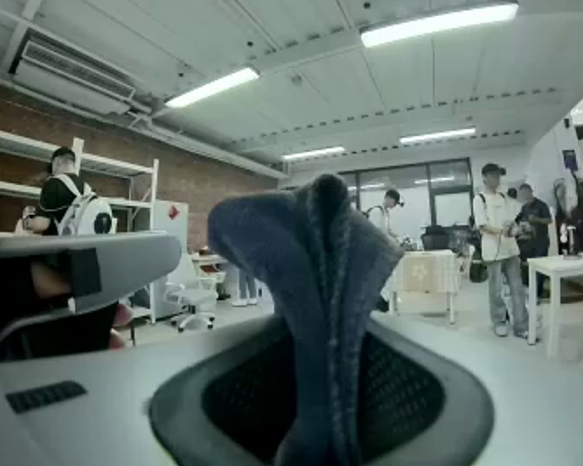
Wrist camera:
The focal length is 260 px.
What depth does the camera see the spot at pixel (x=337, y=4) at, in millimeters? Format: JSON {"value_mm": 1587}
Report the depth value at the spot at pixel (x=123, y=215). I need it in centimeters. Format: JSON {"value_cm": 330.7}
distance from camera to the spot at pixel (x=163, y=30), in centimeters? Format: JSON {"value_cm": 187.2}
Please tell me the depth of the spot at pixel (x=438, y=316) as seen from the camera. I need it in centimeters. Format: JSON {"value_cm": 286.4}
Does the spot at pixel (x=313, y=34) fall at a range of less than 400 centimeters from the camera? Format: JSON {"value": true}
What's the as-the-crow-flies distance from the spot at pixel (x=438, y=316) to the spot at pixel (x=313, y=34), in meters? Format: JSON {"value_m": 3.349}
